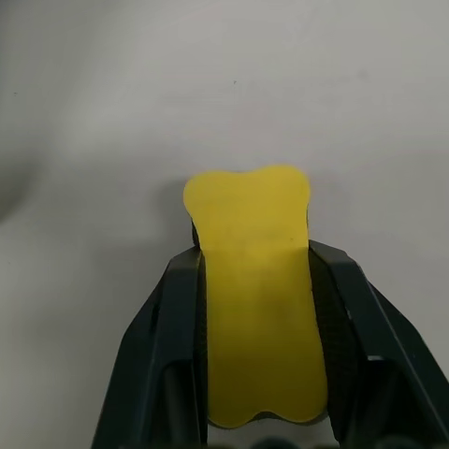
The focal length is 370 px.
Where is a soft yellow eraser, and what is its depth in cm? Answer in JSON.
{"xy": [253, 282], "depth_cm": 8.8}
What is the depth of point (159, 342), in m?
0.063
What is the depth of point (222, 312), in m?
0.085
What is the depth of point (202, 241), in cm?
9.5
